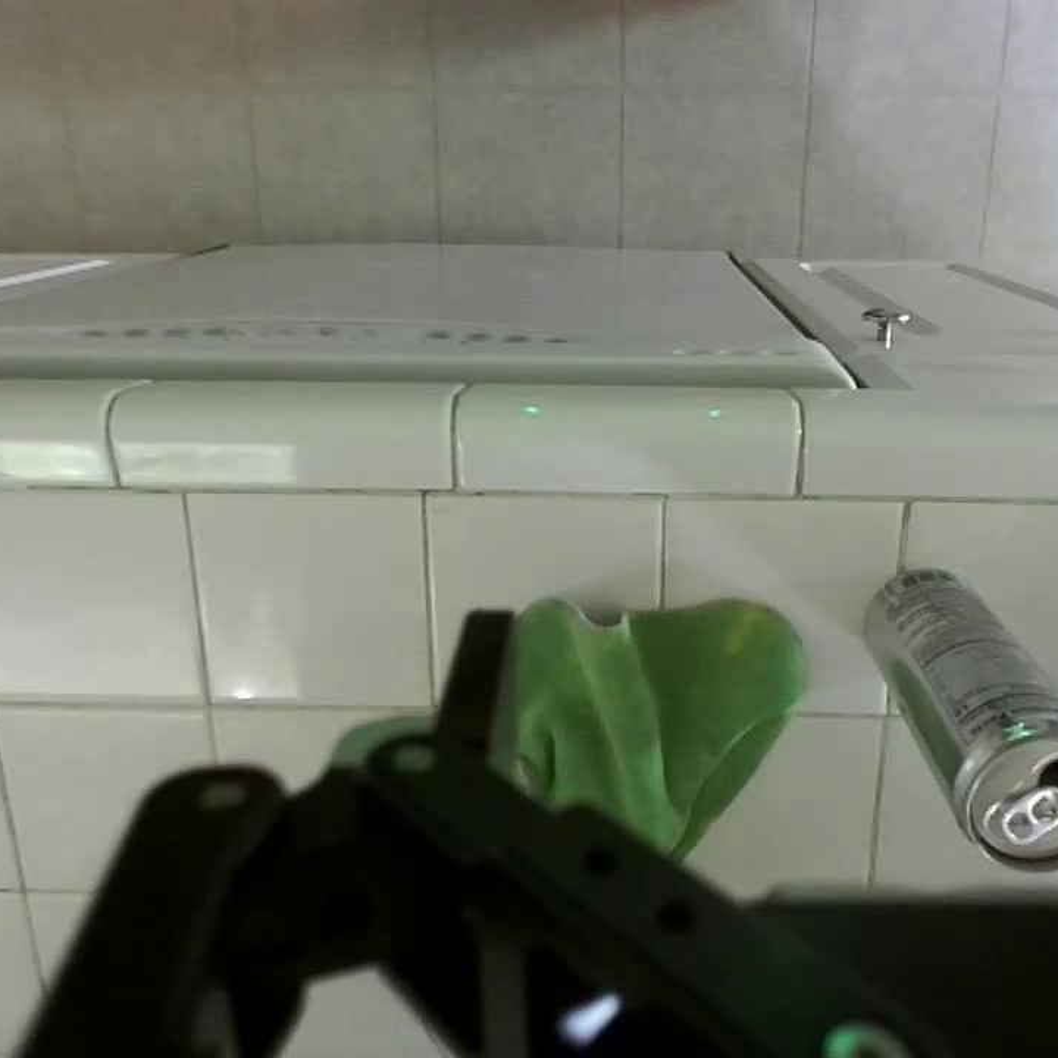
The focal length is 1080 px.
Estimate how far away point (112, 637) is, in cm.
52.0
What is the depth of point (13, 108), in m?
1.320
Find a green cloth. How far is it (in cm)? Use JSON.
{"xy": [657, 692], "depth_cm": 50.5}
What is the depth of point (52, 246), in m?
1.381
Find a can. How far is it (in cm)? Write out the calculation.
Position in the image: (1036, 805)
Edges: (925, 752), (1049, 686)
Apparent size = sqrt((1049 - 925)^2 + (752 - 686)^2) = 140 px
Real size: about 5.0 cm
Distance from the camera = focal length * real size / apparent size = 1080 * 5.0 / 140 = 38.6 cm
